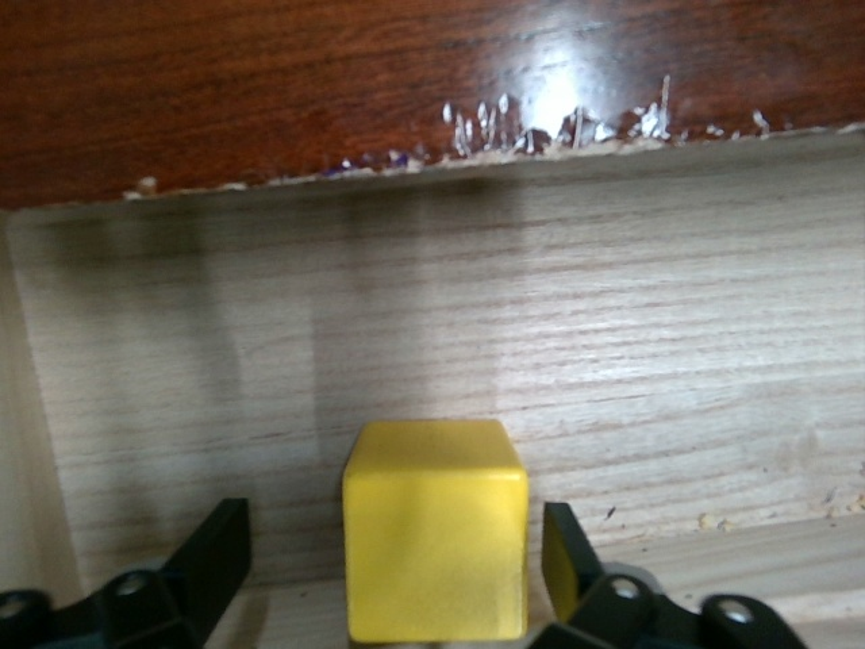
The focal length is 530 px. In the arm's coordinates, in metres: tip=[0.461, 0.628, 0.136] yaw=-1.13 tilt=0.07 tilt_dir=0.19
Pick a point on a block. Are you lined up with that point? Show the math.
Block: at (435, 529)
Spot straight below the gripper: (401, 517)
Error right in the image ≈ 0.011 m
Error up in the image ≈ 0.007 m, ignoring height (the point only appears below the landing spot because of the viewpoint)
Image right, in the arm's axes = (cos(yaw), sin(yaw)) = (cos(-1.13), sin(-1.13)) = (0.427, -0.904)
Image up, in the arm's axes = (-sin(yaw), cos(yaw)) = (0.904, 0.427)
Move = error right * image right + error up * image up = 0.011 * (0.427, -0.904) + 0.007 * (0.904, 0.427) = (0.011, -0.007) m
Goal = tip + move = (0.461, 0.628) + (0.011, -0.007) = (0.472, 0.621) m
Distance to move = sqrt(0.011^2 + (-0.007)^2) = 0.013 m
Lined up (within 0.02 m)? 0.013 < 0.02, so yes
